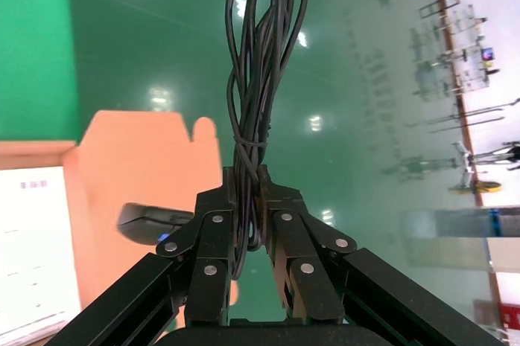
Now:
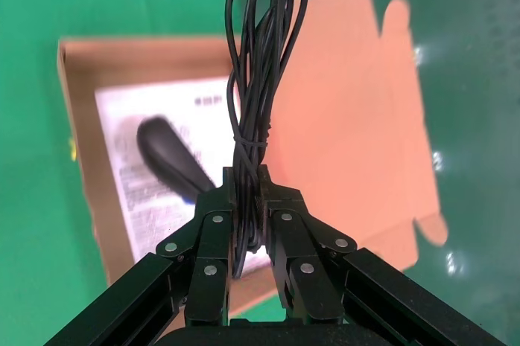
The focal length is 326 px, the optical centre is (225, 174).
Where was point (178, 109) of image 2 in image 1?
[2, 191]
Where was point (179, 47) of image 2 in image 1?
[8, 141]
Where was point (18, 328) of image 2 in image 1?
out of view
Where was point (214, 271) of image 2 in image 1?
on the gripper
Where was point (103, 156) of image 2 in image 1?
out of view
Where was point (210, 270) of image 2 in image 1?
on the gripper
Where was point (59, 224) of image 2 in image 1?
out of view
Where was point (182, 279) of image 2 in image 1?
on the gripper
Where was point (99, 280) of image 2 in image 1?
out of view
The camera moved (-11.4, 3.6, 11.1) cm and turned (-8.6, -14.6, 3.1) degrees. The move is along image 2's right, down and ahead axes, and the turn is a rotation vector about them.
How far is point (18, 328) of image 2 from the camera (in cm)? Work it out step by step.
Match in image 1: out of view, so can't triangulate
Depth ≈ 25.6 cm
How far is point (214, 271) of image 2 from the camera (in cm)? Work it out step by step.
Match in image 1: it moves with the camera, so can't triangulate
Depth ≈ 8.8 cm
